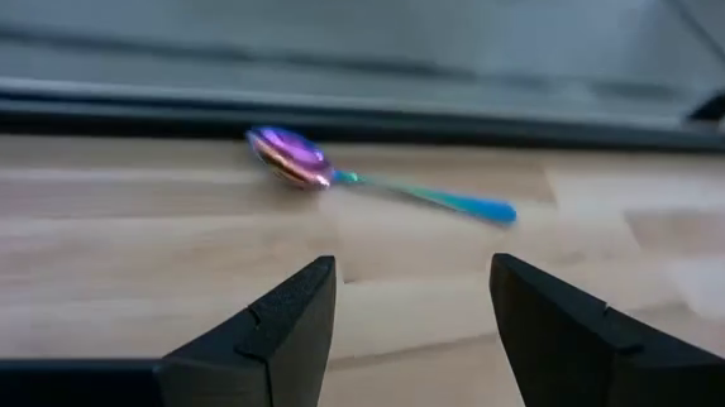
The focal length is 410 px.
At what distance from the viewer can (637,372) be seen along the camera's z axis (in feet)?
0.175

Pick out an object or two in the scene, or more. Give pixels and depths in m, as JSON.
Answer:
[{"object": "iridescent spoon", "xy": [348, 176], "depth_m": 0.256}]

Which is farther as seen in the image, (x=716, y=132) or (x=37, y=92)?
(x=716, y=132)

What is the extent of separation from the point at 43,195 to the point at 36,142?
3.5 cm

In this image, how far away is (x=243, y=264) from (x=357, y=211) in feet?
0.236

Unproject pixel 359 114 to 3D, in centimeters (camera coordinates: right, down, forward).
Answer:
(-0.1, -5.9, 27.0)

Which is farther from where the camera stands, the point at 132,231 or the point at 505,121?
the point at 505,121

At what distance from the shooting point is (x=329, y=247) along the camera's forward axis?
23.0 cm

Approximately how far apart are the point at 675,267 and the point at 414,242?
19.8 centimetres

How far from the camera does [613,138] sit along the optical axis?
0.326 meters

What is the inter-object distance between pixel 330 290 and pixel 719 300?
0.319m

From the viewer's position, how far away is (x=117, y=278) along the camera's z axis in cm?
19.7

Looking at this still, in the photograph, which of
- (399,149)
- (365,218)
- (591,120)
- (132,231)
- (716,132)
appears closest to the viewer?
(132,231)

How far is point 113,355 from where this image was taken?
18.0 centimetres

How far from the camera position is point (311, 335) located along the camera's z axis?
0.266 feet

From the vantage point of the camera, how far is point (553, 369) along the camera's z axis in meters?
0.075

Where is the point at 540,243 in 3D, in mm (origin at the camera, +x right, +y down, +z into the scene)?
(118, 26, 266)

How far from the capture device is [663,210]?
0.312 meters
